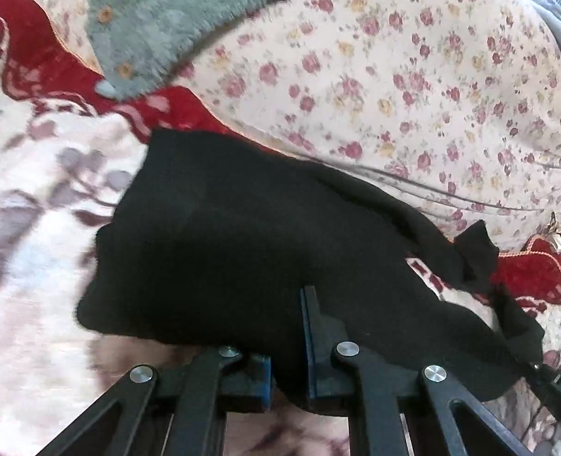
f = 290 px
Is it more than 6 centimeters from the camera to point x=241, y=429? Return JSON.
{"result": true}

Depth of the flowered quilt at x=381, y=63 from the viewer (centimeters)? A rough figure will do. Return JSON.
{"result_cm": 35}

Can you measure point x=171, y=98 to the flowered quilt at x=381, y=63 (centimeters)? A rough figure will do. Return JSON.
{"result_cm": 30}

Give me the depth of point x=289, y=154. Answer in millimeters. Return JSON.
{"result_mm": 385}

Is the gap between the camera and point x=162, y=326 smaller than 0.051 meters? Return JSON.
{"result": false}

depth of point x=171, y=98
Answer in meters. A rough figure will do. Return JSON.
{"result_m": 0.30}

